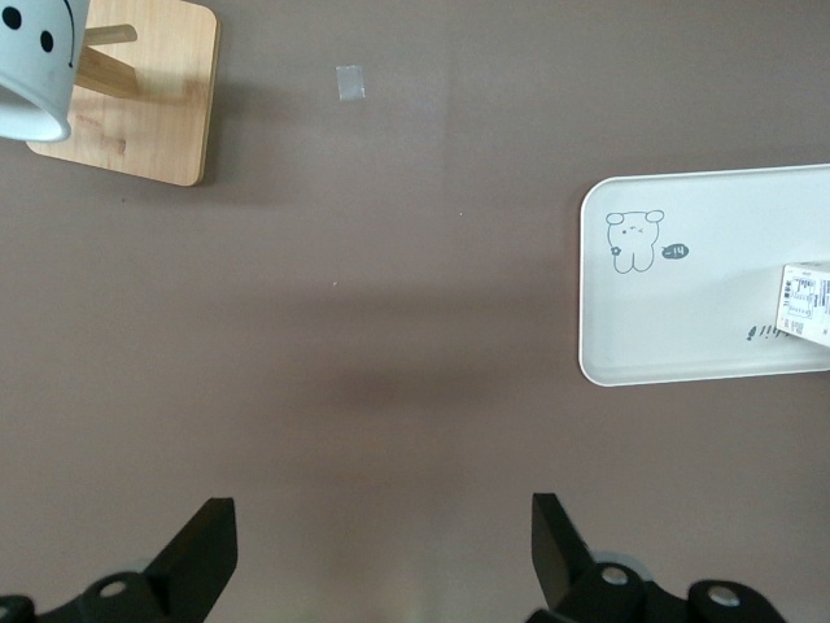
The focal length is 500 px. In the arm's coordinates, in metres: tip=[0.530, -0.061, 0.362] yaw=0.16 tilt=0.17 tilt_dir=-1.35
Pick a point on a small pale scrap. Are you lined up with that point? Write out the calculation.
Small pale scrap: at (350, 77)
Going straight down, the gripper lands at: (404, 286)
Gap right in the picture ≈ -0.046 m
Gap up in the picture ≈ 0.200 m
Picture right, in the arm's axes = (cos(yaw), sin(yaw)) = (cos(0.16), sin(0.16)) = (0.987, 0.159)
Picture up, in the arm's axes = (-sin(yaw), cos(yaw)) = (-0.159, 0.987)
Move = gap right * picture right + gap up * picture up = -0.046 * (0.987, 0.159) + 0.200 * (-0.159, 0.987) = (-0.077, 0.190) m
New position = tip + move = (0.530, -0.061) + (-0.077, 0.190) = (0.453, 0.129) m
Distance to move = sqrt((-0.077)^2 + 0.190^2) = 0.205 m
Lined up (within 0.02 m)? 0.205 >= 0.02, so no
